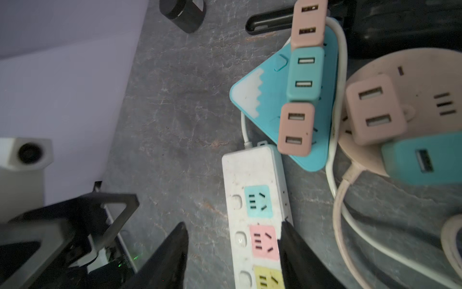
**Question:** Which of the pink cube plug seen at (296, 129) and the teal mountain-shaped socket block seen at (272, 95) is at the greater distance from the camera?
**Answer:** It would be the teal mountain-shaped socket block.

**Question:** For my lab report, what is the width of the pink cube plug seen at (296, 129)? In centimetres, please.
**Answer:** Around 2.6 cm, I'd say.

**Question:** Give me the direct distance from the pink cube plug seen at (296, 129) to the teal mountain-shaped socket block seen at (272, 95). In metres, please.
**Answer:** Approximately 0.066 m.

